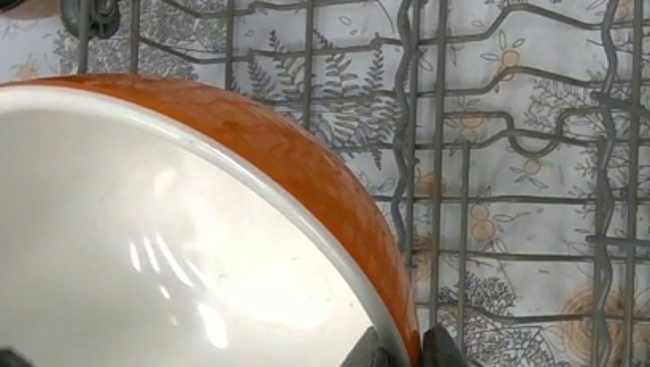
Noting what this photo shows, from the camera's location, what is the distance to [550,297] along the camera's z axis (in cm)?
33.8

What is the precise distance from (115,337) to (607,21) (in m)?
0.270

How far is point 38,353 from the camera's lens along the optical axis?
0.584ft

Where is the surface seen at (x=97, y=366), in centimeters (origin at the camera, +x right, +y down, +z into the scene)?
(-5.9, 4.8, 18.3)

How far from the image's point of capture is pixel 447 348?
0.122 m

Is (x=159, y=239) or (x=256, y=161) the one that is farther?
(x=159, y=239)

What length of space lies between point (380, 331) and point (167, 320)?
0.087 m

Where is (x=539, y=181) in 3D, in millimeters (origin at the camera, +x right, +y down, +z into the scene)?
(111, -1, 348)

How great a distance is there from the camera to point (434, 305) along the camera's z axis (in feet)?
1.200

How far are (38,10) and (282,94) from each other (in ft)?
0.562

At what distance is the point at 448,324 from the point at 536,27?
16.4 cm

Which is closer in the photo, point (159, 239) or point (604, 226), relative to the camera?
point (159, 239)

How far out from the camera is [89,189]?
16.7 cm

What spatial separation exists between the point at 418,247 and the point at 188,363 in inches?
8.37

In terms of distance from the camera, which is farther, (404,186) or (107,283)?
(404,186)

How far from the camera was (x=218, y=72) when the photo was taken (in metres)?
0.460

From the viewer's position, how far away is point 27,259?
17.1 cm

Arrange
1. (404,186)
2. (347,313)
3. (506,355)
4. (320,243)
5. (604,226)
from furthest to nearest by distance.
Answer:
(404,186), (506,355), (604,226), (347,313), (320,243)

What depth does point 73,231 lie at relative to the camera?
172mm

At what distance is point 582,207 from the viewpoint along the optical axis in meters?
0.335

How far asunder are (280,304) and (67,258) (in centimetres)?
5.3

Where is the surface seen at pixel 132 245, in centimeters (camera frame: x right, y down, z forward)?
(-4.8, 1.6, 17.8)

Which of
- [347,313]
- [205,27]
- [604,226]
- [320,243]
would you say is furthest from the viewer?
[205,27]
